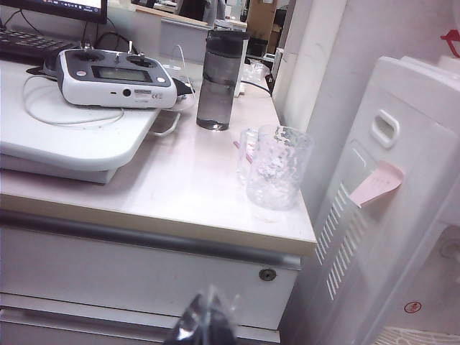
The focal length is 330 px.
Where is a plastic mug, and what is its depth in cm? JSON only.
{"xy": [275, 167], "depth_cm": 42.3}
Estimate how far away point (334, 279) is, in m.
0.601
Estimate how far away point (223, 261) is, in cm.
44.0
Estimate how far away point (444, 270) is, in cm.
47.8
